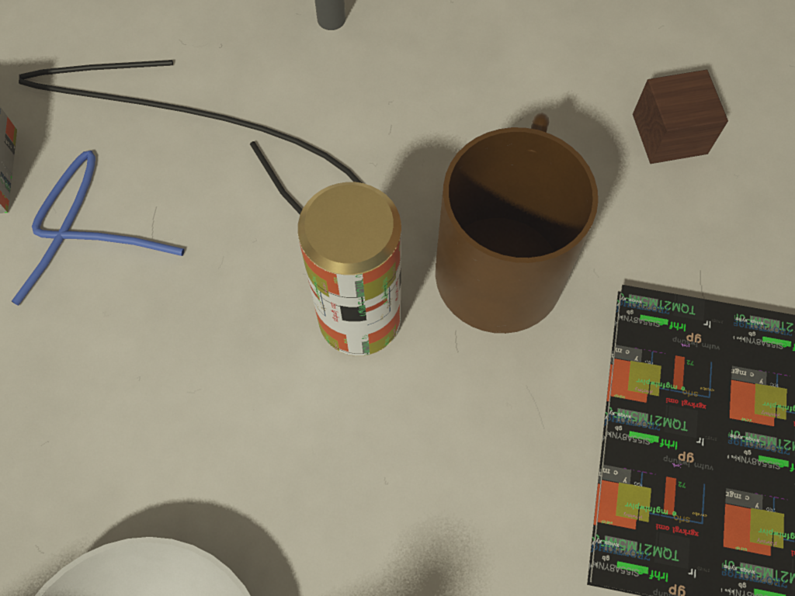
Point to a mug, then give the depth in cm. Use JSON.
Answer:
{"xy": [512, 217], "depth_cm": 58.1}

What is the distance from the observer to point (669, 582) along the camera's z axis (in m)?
0.485

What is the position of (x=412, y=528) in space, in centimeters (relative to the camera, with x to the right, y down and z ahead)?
(0.9, 13.6, 50.9)

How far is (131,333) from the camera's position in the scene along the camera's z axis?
0.556 metres

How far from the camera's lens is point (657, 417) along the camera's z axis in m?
0.522

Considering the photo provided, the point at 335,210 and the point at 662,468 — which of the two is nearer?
the point at 335,210

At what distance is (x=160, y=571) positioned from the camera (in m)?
0.483

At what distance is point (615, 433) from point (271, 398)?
0.695 feet

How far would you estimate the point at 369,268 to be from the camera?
1.411ft

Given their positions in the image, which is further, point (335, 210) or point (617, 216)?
point (617, 216)

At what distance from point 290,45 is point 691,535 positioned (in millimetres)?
436

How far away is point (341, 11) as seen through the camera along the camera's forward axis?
0.637m

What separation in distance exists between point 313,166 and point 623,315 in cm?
23.4

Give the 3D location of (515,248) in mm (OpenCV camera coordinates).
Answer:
(78, -33, 575)

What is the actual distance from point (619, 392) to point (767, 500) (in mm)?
104

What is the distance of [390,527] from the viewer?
0.509 m

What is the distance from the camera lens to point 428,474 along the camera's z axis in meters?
0.521

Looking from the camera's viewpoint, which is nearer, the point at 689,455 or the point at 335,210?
the point at 335,210
